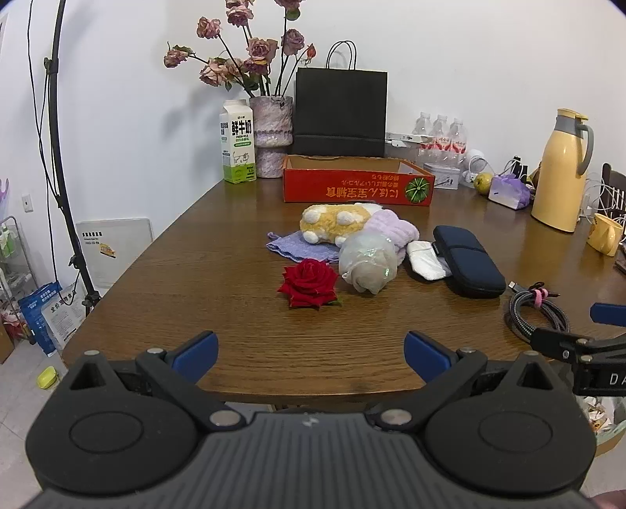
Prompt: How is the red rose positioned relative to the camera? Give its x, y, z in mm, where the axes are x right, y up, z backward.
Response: [-2, -21, -282]

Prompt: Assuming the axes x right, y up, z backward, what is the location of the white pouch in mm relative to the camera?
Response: [145, 1, -349]

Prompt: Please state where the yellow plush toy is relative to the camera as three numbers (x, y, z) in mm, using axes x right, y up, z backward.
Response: [28, 48, -378]

